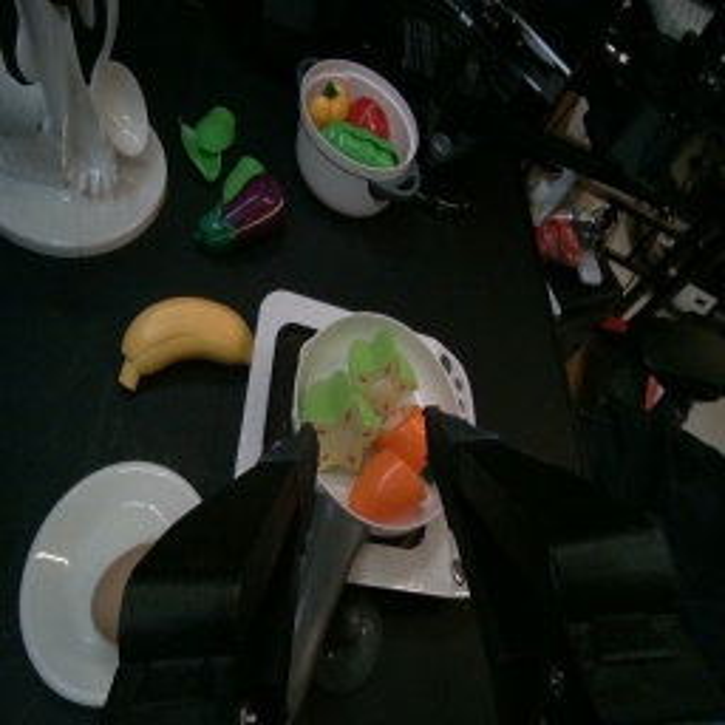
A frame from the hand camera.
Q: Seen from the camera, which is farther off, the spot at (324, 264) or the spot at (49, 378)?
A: It's the spot at (324, 264).
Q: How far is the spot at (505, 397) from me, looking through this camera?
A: Roughly 40 cm from the viewpoint.
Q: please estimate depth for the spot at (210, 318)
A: Its depth is about 31 cm.
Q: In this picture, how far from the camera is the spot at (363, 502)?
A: I'd estimate 26 cm.
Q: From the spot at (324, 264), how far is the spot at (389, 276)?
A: Approximately 6 cm.
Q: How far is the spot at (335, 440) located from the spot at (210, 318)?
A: roughly 11 cm
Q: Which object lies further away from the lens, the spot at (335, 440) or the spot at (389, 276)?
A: I think the spot at (389, 276).
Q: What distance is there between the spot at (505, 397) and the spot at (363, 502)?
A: Around 19 cm, point to point.
